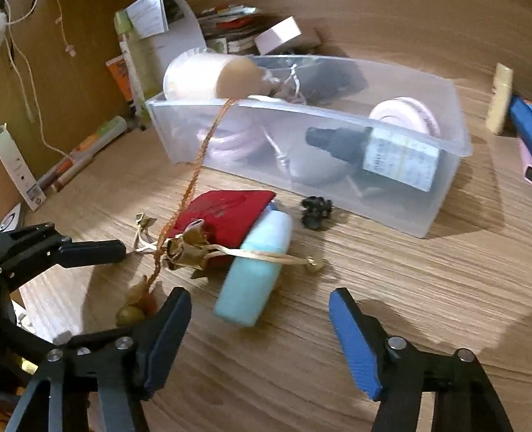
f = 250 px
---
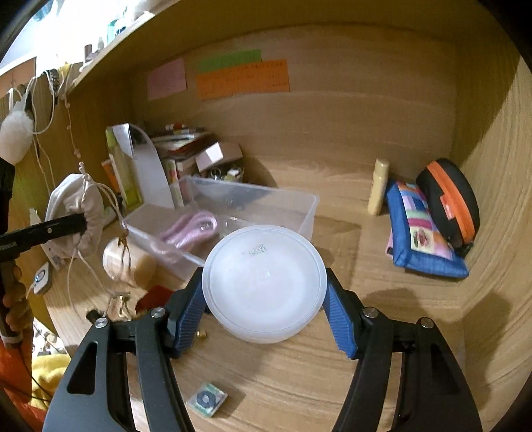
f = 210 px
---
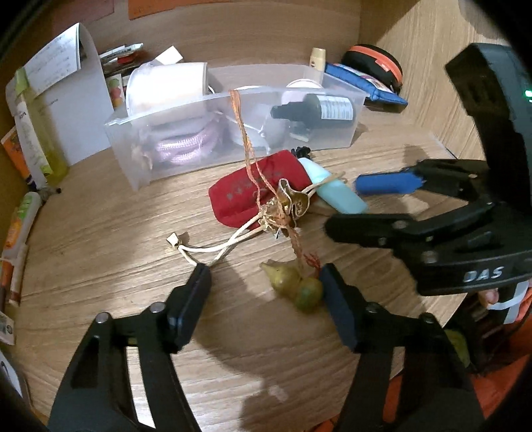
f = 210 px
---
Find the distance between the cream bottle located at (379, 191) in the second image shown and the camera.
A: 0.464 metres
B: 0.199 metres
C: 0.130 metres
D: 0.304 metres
D
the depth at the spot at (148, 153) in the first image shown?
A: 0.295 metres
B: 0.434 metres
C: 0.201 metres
A
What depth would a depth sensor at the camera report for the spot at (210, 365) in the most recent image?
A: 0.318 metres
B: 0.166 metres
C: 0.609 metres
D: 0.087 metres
D
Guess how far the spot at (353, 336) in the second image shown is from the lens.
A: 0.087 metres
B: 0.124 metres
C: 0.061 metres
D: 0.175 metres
C
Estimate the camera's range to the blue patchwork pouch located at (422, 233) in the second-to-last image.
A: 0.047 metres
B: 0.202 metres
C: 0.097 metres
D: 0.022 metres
B
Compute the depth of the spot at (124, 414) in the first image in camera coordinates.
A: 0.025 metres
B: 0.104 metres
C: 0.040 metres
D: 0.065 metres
C
